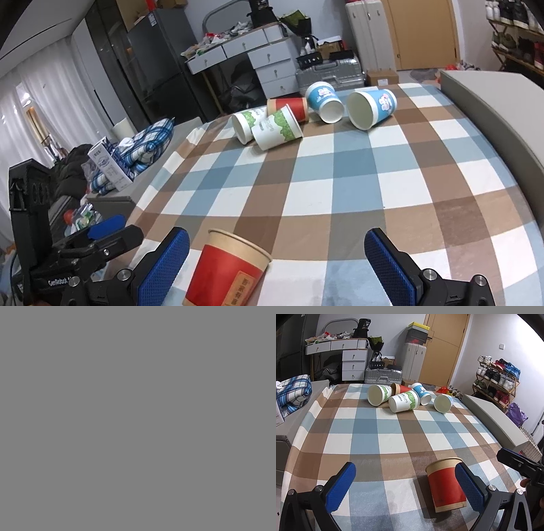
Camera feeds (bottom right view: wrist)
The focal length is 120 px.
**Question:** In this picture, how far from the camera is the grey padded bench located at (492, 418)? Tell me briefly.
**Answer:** Around 17.6in.

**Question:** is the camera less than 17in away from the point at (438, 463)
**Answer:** Yes.

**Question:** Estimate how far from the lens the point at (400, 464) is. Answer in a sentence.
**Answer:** It's about 8.7in away.

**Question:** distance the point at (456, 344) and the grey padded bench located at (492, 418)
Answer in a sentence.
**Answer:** My estimate is 85.9in.

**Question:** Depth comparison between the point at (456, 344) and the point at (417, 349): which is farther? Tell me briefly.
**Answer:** Farther: the point at (456, 344)

